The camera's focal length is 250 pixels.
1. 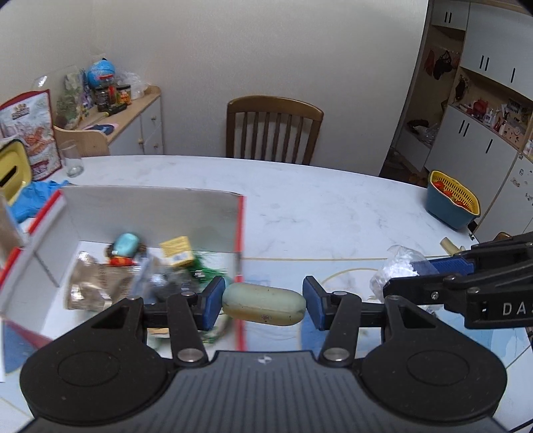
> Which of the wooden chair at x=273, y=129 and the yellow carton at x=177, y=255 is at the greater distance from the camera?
The wooden chair.
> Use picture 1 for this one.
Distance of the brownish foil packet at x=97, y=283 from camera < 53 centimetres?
Yes.
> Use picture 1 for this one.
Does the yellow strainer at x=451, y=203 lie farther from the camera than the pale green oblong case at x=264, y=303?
Yes.
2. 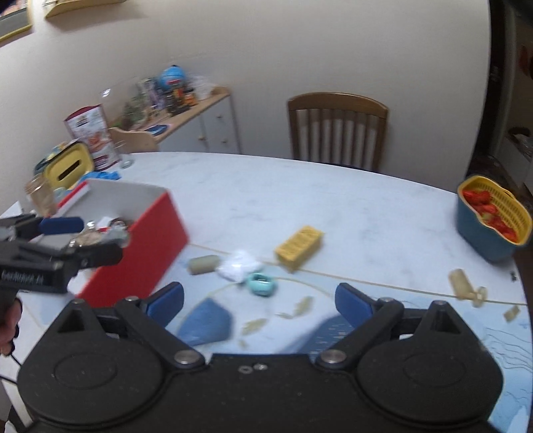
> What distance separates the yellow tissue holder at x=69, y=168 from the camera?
59.0 centimetres.
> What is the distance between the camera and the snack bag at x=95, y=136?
64.6 centimetres.
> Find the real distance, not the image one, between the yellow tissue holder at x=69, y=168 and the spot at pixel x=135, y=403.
82.9 centimetres.
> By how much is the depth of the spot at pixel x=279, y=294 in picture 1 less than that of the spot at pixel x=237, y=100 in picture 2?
102.9 centimetres.
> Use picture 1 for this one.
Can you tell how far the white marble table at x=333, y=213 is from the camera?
48.4 centimetres.
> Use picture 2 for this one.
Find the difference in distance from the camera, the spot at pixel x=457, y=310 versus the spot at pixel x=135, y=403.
22.4 centimetres.
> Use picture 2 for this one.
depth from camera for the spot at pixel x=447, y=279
29.9 centimetres.
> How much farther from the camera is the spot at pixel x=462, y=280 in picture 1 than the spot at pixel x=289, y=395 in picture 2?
5.5 centimetres.
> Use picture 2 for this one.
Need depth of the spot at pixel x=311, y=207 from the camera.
45.4 centimetres.
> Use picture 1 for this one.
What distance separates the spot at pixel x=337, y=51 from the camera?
94.9 centimetres.
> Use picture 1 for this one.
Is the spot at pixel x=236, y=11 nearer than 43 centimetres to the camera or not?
No.
